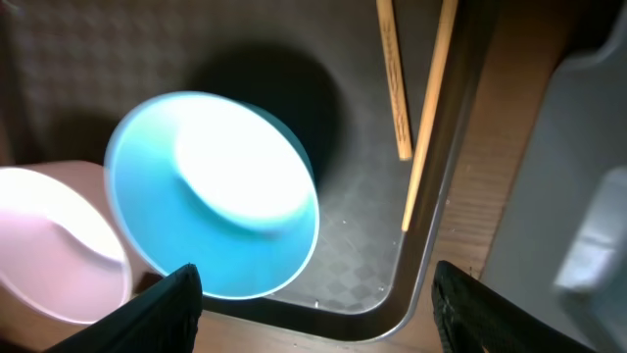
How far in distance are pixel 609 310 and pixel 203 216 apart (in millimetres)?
207

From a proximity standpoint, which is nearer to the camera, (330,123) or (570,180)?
(570,180)

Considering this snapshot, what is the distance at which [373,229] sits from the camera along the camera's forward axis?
207 millimetres

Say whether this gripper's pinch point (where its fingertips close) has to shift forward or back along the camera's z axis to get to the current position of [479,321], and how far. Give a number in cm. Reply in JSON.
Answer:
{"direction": "back", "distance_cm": 2.6}

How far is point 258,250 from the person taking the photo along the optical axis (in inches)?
7.94

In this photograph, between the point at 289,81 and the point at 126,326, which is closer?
the point at 126,326

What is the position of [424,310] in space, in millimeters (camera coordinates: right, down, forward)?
(81, 96, 225)

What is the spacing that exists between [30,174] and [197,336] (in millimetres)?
184

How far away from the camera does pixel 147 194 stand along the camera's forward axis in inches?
7.75

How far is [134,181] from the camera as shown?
0.190 meters

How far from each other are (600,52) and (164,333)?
0.185 m

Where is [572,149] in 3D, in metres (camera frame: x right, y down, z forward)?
(0.115, -0.011, 0.137)

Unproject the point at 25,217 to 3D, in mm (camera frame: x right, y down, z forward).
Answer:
(-212, 31, 235)

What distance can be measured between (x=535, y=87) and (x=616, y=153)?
6.1 centimetres

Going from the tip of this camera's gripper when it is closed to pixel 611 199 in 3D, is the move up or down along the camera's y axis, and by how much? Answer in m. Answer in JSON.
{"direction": "up", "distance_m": 0.026}

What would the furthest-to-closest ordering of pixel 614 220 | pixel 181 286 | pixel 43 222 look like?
pixel 43 222
pixel 614 220
pixel 181 286

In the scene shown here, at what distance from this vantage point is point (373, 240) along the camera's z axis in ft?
0.687

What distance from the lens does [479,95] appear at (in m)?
0.169

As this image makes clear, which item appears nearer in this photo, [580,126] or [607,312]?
[607,312]

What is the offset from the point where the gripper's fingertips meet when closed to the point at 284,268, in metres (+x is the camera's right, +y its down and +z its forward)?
(-0.014, 0.018, 0.086)

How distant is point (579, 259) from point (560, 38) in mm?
105

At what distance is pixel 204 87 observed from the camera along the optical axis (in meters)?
0.195

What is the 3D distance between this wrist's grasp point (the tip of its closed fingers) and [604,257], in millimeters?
109

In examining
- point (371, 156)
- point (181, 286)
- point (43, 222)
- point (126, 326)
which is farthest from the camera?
point (43, 222)

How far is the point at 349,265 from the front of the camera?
22.0cm

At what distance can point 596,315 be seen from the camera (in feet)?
0.388

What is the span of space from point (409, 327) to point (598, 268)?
143 mm
